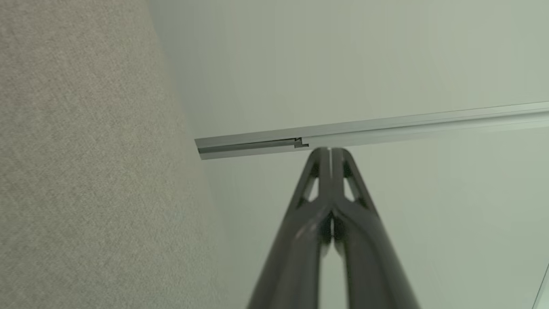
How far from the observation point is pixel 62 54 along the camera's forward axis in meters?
0.239

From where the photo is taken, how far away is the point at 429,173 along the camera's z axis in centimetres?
81.7

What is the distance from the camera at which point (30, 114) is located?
0.691ft

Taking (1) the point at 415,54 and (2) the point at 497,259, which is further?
(2) the point at 497,259

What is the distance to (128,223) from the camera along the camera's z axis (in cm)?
29.1

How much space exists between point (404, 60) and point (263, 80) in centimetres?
30.1

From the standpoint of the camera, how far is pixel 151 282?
0.313 metres

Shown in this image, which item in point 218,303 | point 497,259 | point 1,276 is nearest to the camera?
point 1,276

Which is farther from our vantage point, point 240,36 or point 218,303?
point 240,36

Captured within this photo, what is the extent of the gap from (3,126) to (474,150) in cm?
85.4

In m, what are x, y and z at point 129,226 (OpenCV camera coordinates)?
(-0.112, 0.056, 0.290)

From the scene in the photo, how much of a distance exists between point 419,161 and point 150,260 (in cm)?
67.9

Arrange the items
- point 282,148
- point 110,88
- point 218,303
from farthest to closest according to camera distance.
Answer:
point 282,148 > point 218,303 > point 110,88

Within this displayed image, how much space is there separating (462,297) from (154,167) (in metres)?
1.180

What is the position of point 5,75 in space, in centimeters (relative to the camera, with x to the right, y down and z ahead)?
(-14.1, -4.2, 19.7)

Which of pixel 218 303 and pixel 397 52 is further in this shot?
pixel 397 52

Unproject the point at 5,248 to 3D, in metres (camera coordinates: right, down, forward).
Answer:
(-0.131, 0.046, 0.188)

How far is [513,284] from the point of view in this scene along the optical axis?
1.039 meters

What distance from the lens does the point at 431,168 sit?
0.809 m

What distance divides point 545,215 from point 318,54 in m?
0.843

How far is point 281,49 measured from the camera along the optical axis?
0.669 meters

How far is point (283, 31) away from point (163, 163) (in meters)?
0.399

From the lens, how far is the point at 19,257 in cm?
19.5
